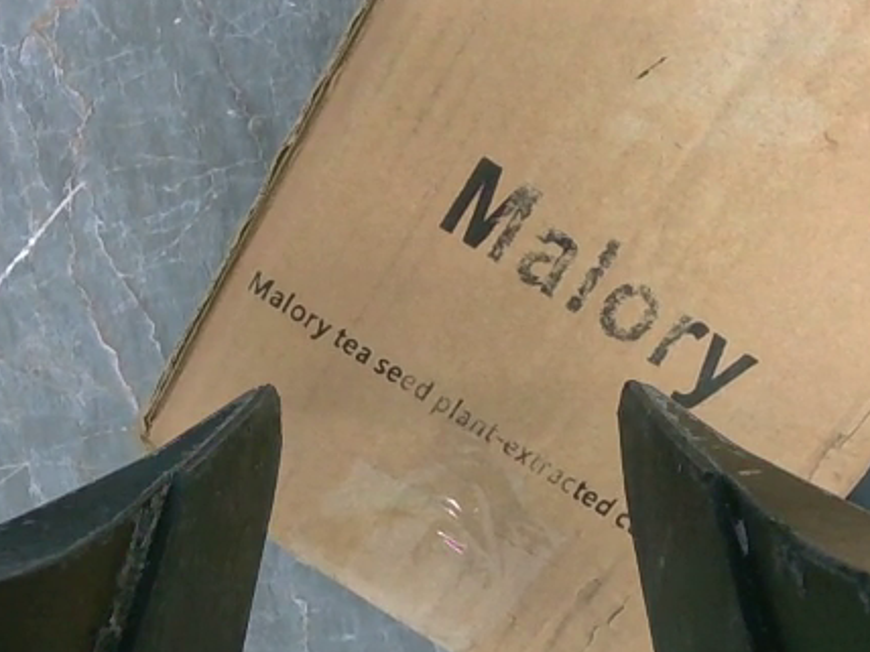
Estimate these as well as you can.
What forward distance along the tool axis separates the fingertips from the box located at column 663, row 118?
=> 7.1 cm
Checking alignment with the box: does the arm go left or right?
=> Right
